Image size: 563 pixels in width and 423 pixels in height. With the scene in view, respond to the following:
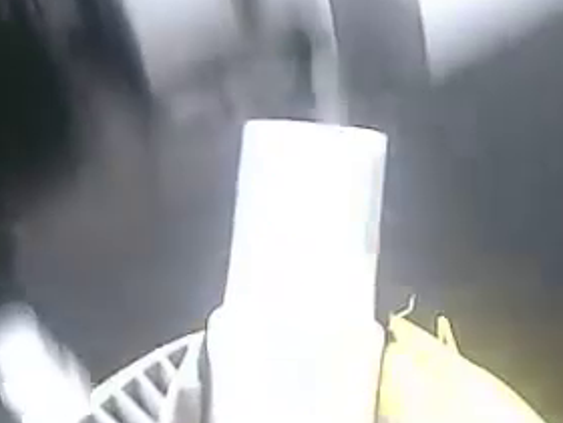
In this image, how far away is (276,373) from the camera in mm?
122

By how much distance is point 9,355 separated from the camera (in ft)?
1.987

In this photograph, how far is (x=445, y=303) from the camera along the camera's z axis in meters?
0.507

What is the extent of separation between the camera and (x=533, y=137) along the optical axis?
0.595 metres

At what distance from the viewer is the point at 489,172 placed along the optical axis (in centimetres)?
58.1

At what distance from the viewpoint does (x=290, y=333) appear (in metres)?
0.121

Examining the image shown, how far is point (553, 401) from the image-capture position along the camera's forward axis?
0.439 metres

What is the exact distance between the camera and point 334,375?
123 millimetres

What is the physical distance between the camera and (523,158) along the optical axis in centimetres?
58.3
